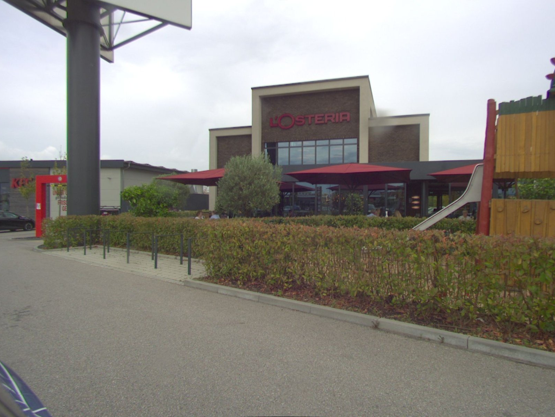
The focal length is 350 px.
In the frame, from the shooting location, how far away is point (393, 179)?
15.5 meters

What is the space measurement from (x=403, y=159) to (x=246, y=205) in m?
14.7

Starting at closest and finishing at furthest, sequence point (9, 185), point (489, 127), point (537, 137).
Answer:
point (537, 137)
point (489, 127)
point (9, 185)

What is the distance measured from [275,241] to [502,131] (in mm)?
4479

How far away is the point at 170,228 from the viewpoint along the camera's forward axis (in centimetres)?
1043

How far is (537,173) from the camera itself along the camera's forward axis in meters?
6.81

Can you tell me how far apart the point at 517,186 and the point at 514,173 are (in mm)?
278

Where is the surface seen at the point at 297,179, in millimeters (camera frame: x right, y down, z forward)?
(874, -1171, 14623)

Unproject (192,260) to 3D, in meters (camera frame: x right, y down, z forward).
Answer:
(-2.30, 1.39, 9.49)

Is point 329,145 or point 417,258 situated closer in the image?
point 417,258

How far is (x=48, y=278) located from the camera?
25.3 ft

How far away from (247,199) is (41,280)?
4.92 m

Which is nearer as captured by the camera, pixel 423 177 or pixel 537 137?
pixel 537 137

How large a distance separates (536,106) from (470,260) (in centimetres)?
364

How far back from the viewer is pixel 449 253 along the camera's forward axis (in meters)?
3.88

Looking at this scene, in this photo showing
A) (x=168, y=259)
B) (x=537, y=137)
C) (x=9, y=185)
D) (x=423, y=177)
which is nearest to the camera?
(x=537, y=137)

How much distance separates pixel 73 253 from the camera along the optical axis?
39.2 feet

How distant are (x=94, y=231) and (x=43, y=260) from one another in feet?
11.0

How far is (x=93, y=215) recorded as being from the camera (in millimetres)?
13820

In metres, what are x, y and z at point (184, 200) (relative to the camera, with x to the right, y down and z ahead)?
(-4.82, -0.42, 18.17)

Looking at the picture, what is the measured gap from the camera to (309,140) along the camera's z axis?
23.2 metres

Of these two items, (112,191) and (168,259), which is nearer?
(168,259)

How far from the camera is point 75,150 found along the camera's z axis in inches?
557
